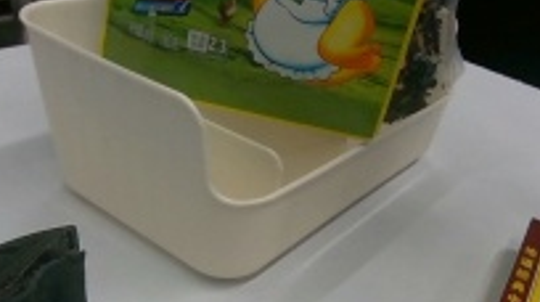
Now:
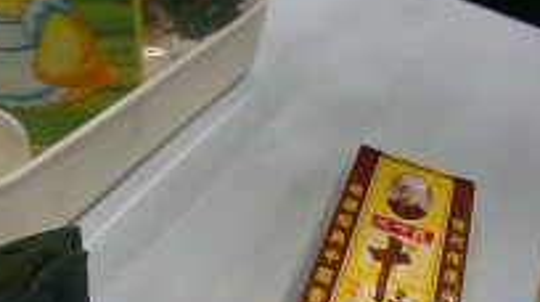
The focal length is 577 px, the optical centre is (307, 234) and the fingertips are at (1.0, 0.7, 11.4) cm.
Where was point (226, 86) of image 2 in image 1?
[407, 163]
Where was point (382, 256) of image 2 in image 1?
out of view
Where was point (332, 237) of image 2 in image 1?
[512, 285]
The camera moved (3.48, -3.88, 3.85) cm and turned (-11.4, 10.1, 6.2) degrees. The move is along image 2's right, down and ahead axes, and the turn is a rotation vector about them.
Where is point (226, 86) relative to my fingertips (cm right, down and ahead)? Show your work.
Same point in image 1: (407, 163)
Lens distortion: small
Corrected for the turn = (407, 163) rotated by (11.4, -10.1, -6.2) degrees = (292, 38)
Parallax in x = 292 - 226 = 66 px
Pixels from centre = 292 - 307 = -15 px
Depth = (focal length · move right - pixels from centre · move ahead) / parallax = (577 · 3.48 - (-15) · 3.85) / 66 = (2007.96 - (-57.75)) / 66 = 2065.71 / 66 = 31.3 cm
Right of the camera = (x - centre x) · depth / focal length = (226 - 307) · 31.3 / 577 = -4.4 cm
Down from the camera = (y - centre y) · depth / focal length = (86 - 234) · 31.3 / 577 = -8.0 cm
Offset = (right, down, depth) - fingertips = (-4.4, -8.0, 31.3) - (1.0, 0.7, 11.4) = (-5.4, -8.7, 19.9) cm
Would the fingertips close on that exact spot? no
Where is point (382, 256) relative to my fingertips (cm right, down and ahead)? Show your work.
Same point in image 1: out of view, so can't triangulate
Estimated depth ≈ 23.0 cm
Right of the camera = (x - centre x) · depth / focal length = (382 - 307) · 23.0 / 577 = 3.0 cm
Down from the camera = (y - centre y) · depth / focal length = (256 - 234) · 23.0 / 577 = 0.9 cm
Offset = (right, down, depth) - fingertips = (3.0, 0.9, 23.0) - (1.0, 0.7, 11.4) = (2.0, 0.2, 11.6) cm
Would the fingertips close on that exact spot? no
